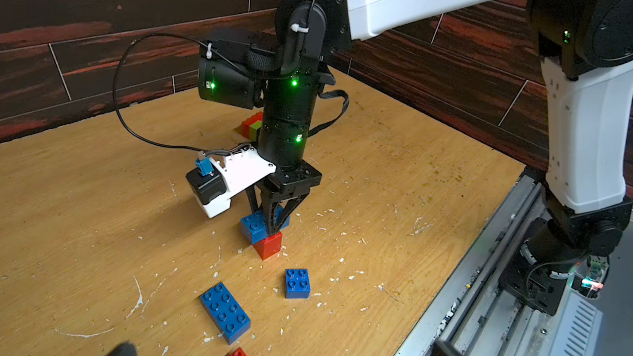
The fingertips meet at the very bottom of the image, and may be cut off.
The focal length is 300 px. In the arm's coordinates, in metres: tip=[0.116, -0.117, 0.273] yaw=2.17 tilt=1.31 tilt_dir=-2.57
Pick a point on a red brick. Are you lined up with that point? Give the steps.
Red brick: at (268, 246)
Spot straight below the gripper: below the picture
Offset right in the picture ≈ 0.009 m
Offset up in the picture ≈ 0.228 m
Picture right, in the arm's axes = (cos(yaw), sin(yaw)) = (cos(2.17), sin(2.17)) = (-0.564, 0.826)
Picture up, in the arm's axes = (-sin(yaw), cos(yaw)) = (-0.826, -0.564)
Move = offset right × picture right + offset up × picture up = 0.009 × (-0.564, 0.826) + 0.228 × (-0.826, -0.564) = (-0.193, -0.121) m
Target = tip + move = (0.116, -0.117) + (-0.193, -0.121) = (-0.077, -0.238) m
Distance to move = √((-0.193)² + (-0.121)²) = 0.228 m
Lined up (within 0.02 m)? 0.228 ≥ 0.02, so no
